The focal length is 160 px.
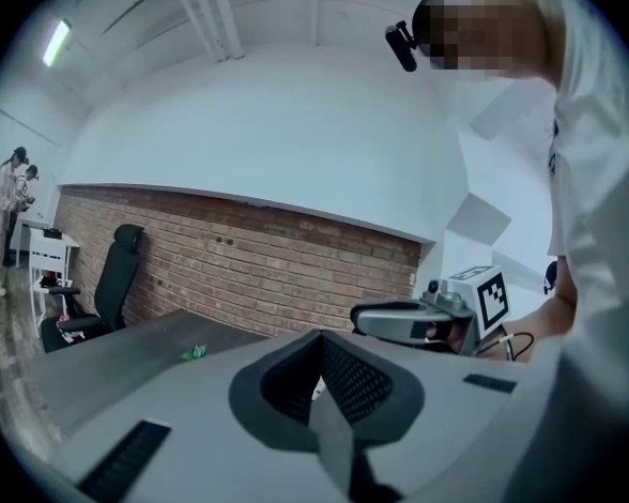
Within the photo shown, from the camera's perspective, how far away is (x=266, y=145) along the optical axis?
28.84 inches

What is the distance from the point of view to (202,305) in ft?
2.632

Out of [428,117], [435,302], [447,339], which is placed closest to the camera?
[447,339]

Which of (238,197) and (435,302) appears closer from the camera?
(435,302)

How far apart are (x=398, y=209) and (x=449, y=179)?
33.6cm

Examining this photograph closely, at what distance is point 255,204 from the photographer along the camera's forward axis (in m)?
0.826

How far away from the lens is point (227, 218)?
2.750 feet

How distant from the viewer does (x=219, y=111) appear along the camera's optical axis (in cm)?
75.5

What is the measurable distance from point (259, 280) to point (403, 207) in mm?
827

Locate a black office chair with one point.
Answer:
(107, 291)

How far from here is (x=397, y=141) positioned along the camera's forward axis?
29.64 inches

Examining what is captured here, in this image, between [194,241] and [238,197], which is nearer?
[238,197]

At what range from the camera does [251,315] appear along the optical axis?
2.639 feet

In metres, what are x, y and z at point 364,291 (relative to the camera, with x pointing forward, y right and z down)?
(0.823, 0.264, 0.215)

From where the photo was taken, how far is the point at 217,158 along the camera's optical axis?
2.375ft

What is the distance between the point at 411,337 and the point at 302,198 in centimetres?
67.2

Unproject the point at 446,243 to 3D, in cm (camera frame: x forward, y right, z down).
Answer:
(65.3, 64.2, -3.8)

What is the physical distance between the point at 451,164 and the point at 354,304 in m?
0.908
